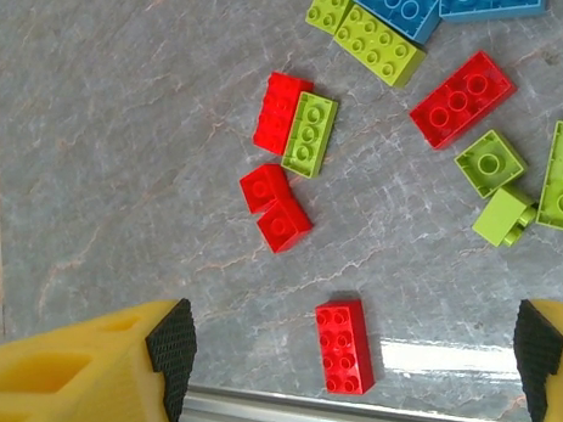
Looking at this image, would you say the loose legos sits to the right of the gripper?
yep
Where is the lone red brick at (345, 345) relative to the loose legos in the image, left or right?
left
Which direction on screen, down or up, brings the loose legos to the lone red brick at (345, 345)?
down
